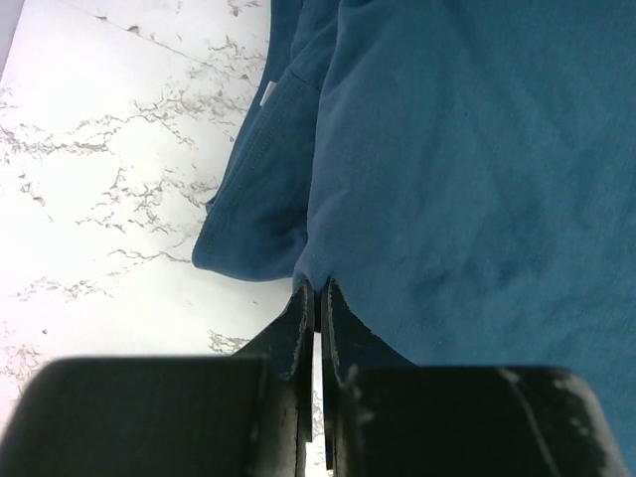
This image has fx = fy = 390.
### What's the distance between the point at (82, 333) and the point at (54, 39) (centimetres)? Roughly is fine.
Approximately 20 centimetres

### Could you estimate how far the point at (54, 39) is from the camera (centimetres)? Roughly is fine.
Approximately 26 centimetres

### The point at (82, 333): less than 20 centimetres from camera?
No

